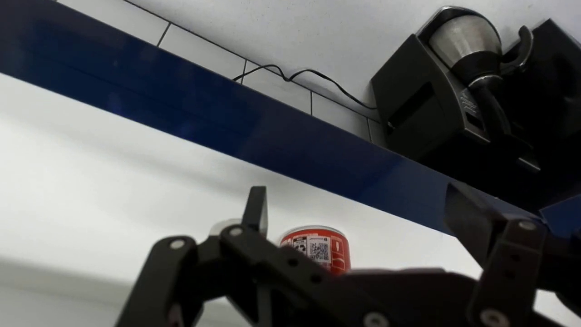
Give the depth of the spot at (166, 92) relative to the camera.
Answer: Estimated at 0.207 metres.
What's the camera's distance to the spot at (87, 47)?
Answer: It's about 0.196 metres away.
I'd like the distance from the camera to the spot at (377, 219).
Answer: About 0.256 metres.
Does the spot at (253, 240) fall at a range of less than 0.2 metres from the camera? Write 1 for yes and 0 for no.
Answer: 1
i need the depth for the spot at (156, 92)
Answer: Looks like 0.204 metres.
